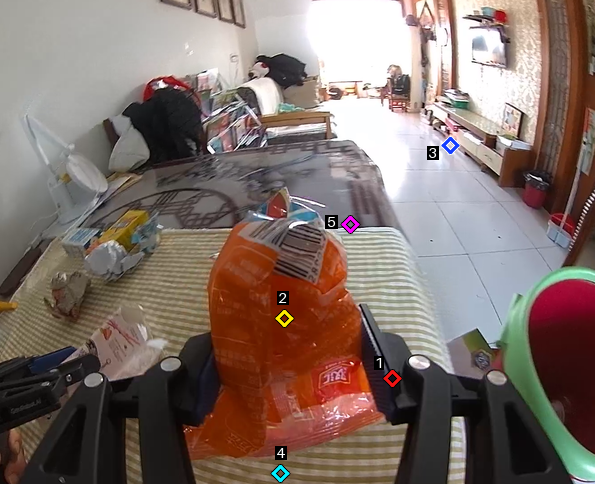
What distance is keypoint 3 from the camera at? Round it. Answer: 276 cm
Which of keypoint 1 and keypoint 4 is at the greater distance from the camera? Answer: keypoint 4
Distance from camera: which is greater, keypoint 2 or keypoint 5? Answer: keypoint 5
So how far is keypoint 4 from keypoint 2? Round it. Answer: 16 cm
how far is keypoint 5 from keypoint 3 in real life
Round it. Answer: 313 cm
